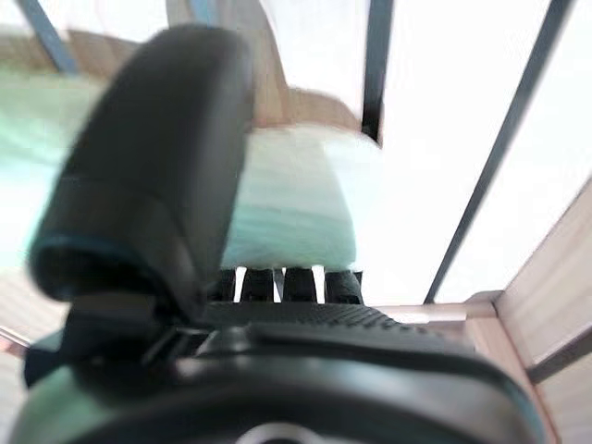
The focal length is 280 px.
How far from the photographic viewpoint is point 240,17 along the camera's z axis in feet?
0.39

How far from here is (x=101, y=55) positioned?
12.4 centimetres

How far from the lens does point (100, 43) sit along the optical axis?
0.12 metres

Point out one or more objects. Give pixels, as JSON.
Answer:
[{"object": "cabbage", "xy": [288, 204]}]

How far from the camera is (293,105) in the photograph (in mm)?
144

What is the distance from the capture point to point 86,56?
0.406 ft

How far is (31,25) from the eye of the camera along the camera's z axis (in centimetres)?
11.7

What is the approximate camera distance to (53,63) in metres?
0.12

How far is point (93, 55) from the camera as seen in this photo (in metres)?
0.12
